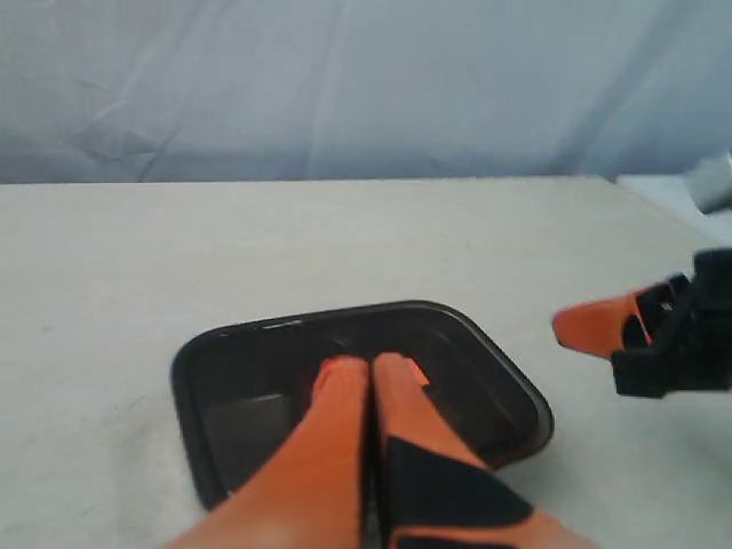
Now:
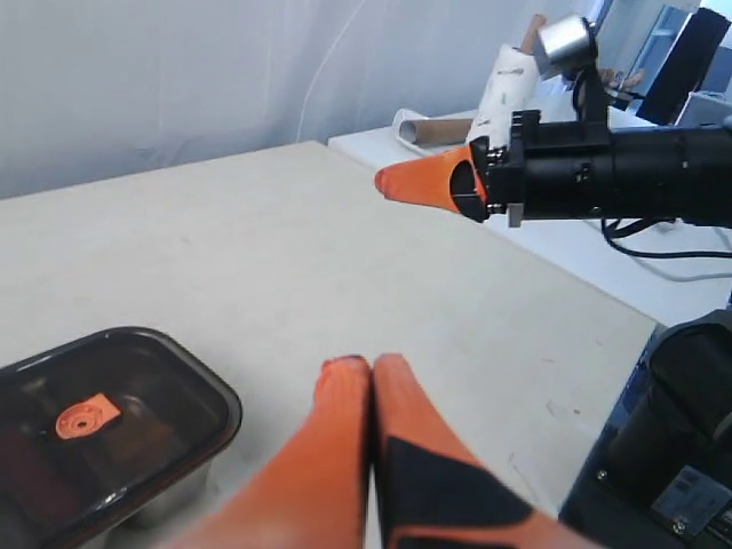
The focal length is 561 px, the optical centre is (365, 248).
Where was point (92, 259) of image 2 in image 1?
[386, 244]
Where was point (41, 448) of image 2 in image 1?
hidden
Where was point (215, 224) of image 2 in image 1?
[497, 237]
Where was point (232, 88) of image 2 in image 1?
[532, 110]
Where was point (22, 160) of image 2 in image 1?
[338, 150]
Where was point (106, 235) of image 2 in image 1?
[399, 226]
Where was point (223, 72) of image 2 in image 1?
[528, 92]
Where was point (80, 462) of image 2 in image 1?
hidden
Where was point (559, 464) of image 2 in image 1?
out of view
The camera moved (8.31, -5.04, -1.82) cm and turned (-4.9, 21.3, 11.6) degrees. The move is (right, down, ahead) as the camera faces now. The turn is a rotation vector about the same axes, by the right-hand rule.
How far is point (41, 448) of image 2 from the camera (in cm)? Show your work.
In image 1: hidden, so can't triangulate
Depth by eye ~ 35.0 cm
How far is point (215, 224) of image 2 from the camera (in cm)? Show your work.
In image 1: (497, 237)
Lens distortion: small
Without the rotation = (497, 237) rotated by (4.9, -21.3, -11.6) degrees = (277, 184)
Disparity in x = 277 - 215 = 62 px
Pixels from centre = 277 - 365 = -88 px
Depth = (focal length * move right - pixels from centre * move ahead) / disparity = (561 * 8.31 - (-88) * (-1.82)) / 62 = (4661.91 - 160.16) / 62 = 4501.75 / 62 = 72.6 cm
